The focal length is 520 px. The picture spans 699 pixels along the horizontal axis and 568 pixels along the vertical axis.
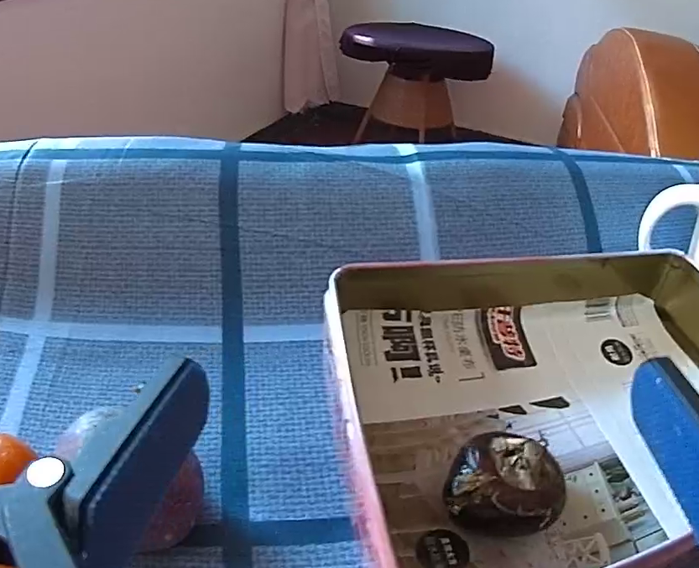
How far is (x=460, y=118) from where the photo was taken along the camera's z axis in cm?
234.5

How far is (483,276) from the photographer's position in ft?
0.77

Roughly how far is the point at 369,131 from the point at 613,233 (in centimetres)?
181.0

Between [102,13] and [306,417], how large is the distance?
1442 mm

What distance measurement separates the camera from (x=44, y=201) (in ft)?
0.82

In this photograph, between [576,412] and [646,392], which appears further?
[576,412]

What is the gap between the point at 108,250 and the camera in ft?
0.83

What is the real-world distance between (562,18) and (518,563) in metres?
2.31

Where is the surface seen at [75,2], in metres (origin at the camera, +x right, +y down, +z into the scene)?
(-0.767, -0.709, 1.086)

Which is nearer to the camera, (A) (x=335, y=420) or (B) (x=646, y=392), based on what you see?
(B) (x=646, y=392)

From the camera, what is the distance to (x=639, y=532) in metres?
0.16

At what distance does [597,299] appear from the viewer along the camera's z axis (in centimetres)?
26.2

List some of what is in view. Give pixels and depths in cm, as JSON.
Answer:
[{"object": "dark fruit", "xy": [503, 482], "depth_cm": 15.9}, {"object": "blue checked table", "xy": [139, 229], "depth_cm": 25.7}]

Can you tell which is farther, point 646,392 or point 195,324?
point 195,324

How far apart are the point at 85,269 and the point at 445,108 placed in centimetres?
190.8

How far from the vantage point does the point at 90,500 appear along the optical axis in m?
0.07

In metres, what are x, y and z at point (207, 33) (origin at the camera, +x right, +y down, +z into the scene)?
(-0.539, -0.880, 1.648)

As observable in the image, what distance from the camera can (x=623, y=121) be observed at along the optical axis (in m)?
1.12
